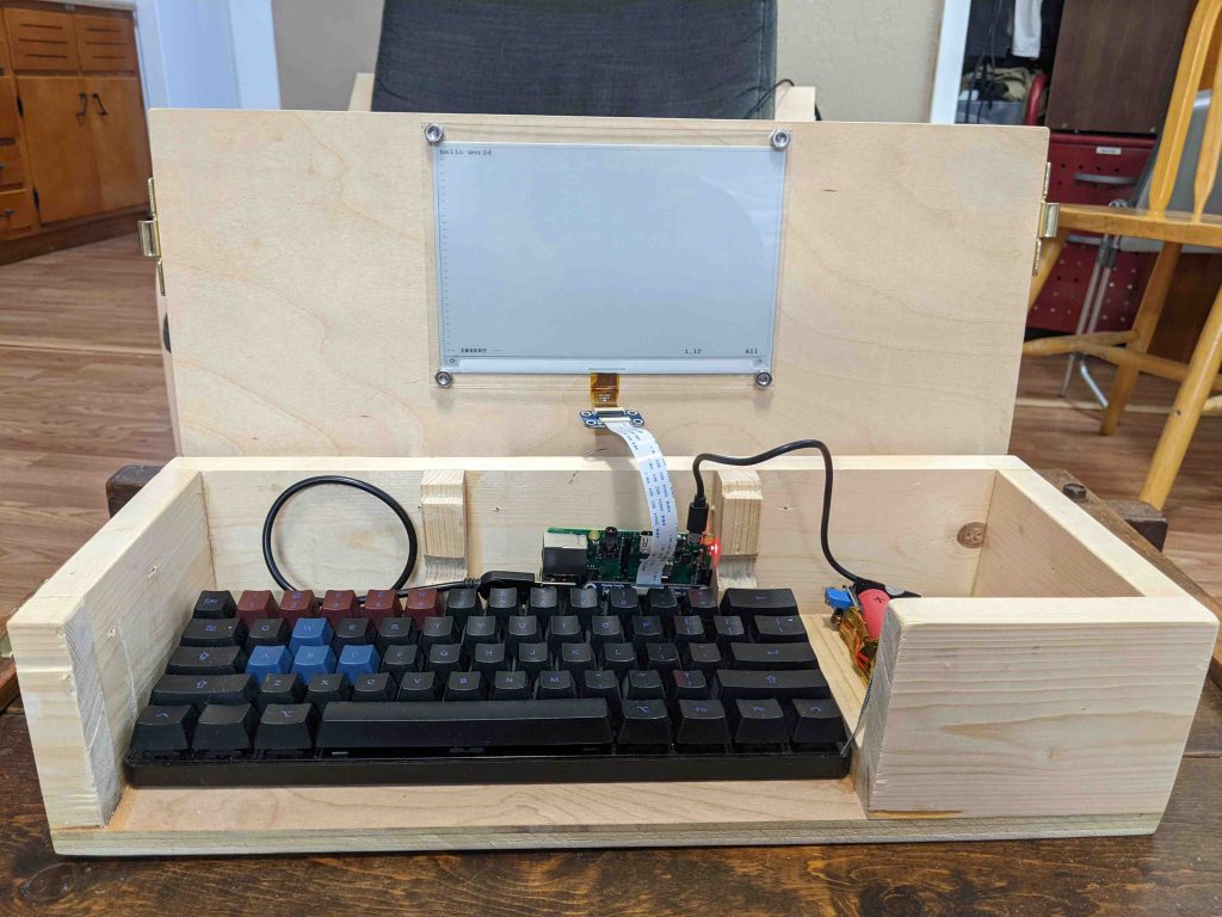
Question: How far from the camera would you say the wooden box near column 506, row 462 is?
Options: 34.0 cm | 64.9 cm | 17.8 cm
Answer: 64.9 cm

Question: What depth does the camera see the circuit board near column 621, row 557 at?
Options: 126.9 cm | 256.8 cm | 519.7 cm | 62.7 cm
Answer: 62.7 cm

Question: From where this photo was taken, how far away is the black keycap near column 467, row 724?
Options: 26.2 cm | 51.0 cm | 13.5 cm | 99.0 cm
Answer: 51.0 cm

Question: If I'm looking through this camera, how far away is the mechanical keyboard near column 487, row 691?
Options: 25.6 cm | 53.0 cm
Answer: 53.0 cm

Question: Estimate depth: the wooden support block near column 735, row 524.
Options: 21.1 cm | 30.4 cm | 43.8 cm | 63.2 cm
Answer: 63.2 cm

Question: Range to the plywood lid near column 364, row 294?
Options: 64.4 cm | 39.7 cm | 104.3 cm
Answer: 64.4 cm

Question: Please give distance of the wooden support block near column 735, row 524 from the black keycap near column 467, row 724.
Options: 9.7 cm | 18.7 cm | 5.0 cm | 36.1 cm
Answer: 18.7 cm

